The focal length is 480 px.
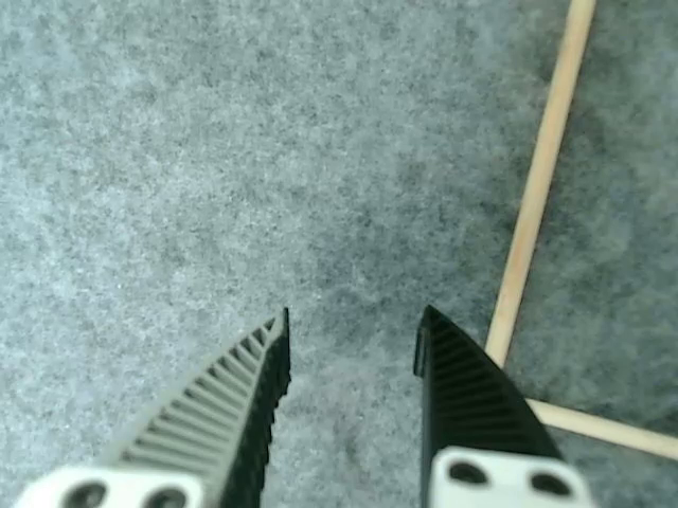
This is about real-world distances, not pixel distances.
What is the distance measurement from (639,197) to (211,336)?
111mm

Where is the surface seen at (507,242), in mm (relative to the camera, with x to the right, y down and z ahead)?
(44, -2, 118)

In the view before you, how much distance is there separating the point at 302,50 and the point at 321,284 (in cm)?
5.7

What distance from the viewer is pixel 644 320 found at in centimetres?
11.7

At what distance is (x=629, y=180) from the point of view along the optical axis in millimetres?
112

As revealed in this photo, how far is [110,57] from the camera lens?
0.396ft

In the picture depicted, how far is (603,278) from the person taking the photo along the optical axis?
0.383ft

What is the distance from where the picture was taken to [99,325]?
0.437 feet

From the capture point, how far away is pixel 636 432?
0.119 meters

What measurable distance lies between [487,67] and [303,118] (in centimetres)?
4.4

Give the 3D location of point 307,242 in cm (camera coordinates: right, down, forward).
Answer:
(-0.5, -0.2, 12.3)

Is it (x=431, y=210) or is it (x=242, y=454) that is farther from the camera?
(x=431, y=210)

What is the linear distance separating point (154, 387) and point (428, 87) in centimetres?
10.7

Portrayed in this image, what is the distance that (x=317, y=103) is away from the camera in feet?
0.382

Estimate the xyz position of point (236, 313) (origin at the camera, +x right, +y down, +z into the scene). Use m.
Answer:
(-0.024, 0.017, 0.128)

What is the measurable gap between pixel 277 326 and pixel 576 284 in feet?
0.240

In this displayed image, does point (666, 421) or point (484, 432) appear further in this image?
point (666, 421)

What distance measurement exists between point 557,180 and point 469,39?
0.039m

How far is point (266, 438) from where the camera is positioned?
3.74 inches

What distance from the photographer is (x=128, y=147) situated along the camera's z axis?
124 mm
